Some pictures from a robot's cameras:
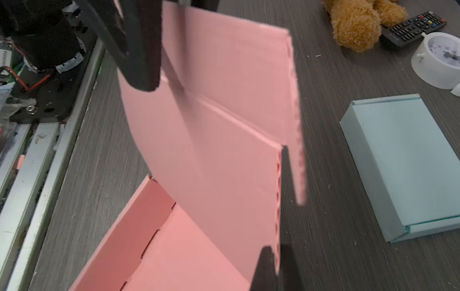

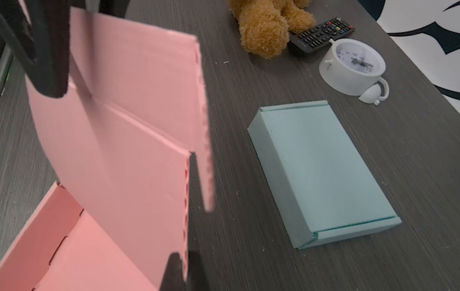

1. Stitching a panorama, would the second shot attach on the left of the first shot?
No.
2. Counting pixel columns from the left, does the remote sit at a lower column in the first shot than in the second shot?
No.
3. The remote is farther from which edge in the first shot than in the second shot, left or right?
Left.
